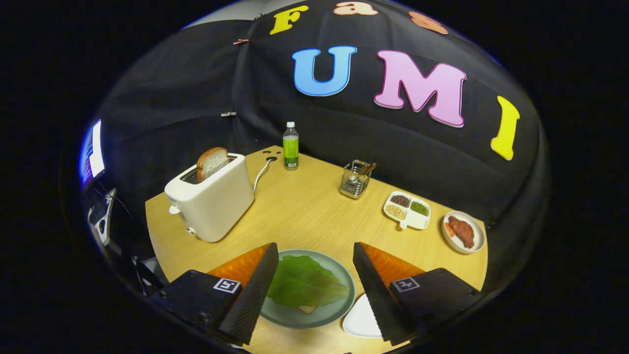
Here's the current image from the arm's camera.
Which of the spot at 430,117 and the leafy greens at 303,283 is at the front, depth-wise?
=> Should be the leafy greens at 303,283.
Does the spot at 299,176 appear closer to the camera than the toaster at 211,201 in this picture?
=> no
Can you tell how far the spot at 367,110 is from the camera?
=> I'd estimate 53.8 cm.
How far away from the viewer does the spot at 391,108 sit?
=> 48.4 cm from the camera.
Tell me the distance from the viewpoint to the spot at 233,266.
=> Roughly 9.3 cm from the viewpoint.
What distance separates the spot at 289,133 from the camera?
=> That's 57.5 cm.
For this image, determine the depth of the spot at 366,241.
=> The camera is 35.6 cm from the spot at 366,241.
